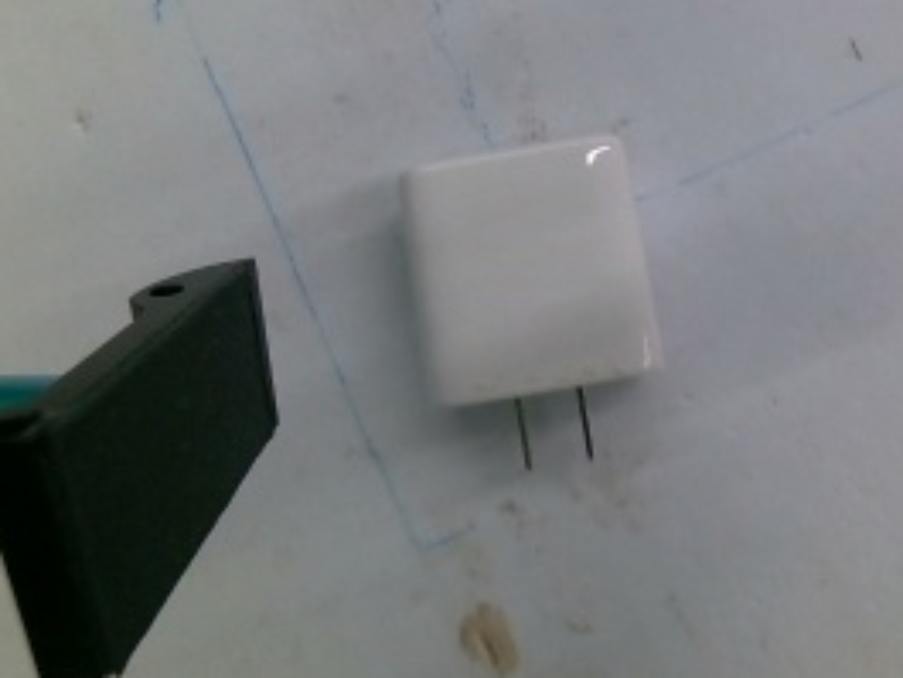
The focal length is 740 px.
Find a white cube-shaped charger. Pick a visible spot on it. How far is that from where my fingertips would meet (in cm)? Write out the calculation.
Where the fingertips would meet: pixel (612, 328), depth: about 11.4 cm
White cube-shaped charger: pixel (519, 219), depth: about 14.8 cm
Ahead = object depth - fingertip depth = 14.8 - 11.4 = 3.4 cm
Right of the fingertips: about -1.5 cm
Down from the fingertips: about -1.9 cm
Total distance = sqrt(ahead^2 + right^2 + down^2) = sqrt(3.4^2 + (-1.5)^2 + (-1.9)^2) = 4.2 cm
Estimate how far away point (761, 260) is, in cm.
17.2
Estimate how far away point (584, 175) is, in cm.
14.9
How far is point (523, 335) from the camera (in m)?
0.144
